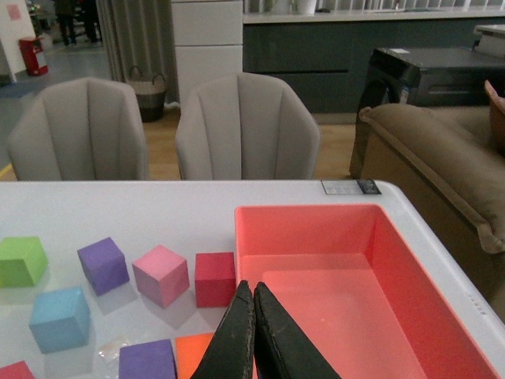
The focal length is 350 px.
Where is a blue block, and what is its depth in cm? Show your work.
Location: (60, 320)
Endpoints: (29, 325), (89, 315)
Span in pixels = √((89 - 29)² + (325 - 315)²) = 61 px
Real span ≈ 8.4 cm
Depth = focal length × real span / span in pixels = 350 × 8.4 / 61 = 48.2 cm
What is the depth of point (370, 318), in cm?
52.1
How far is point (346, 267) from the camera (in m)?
0.61
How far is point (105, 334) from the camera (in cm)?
51.2
